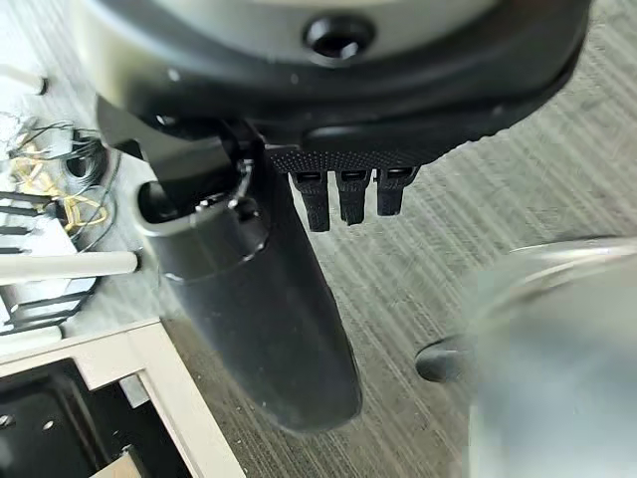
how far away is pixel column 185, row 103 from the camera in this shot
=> About 0.049 m
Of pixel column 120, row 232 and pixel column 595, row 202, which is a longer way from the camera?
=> Pixel column 120, row 232
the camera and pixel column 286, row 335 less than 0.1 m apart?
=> Yep
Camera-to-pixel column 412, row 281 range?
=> About 0.587 m
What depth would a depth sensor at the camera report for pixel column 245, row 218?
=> About 0.059 m
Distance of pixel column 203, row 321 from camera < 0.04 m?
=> Nope
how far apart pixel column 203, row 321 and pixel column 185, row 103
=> About 0.047 m
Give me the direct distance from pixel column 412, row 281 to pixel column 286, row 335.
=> About 0.549 m
